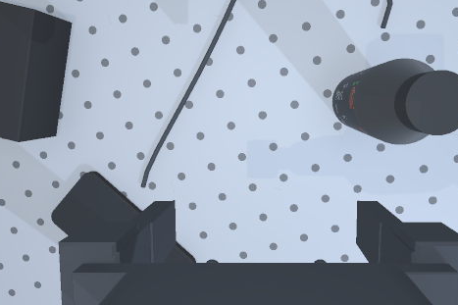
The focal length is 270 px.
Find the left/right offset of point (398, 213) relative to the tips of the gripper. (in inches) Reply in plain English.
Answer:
Lining my fingers up with point (398, 213) takes a sideways move of 5.0 in right.
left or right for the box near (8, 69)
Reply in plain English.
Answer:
To center on the box near (8, 69), the arm must translate left.
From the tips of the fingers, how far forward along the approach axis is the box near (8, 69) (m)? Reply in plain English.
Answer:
The axial distance from the jaws to the box near (8, 69) is 0.089 m.
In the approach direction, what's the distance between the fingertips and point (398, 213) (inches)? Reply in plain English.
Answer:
For the fingertips to be even with point (398, 213), the arm must advance 4.4 in.
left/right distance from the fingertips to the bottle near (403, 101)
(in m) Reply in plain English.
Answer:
Seen from the wrist camera, the bottle near (403, 101) is offset from the fingertips by 0.065 m right.
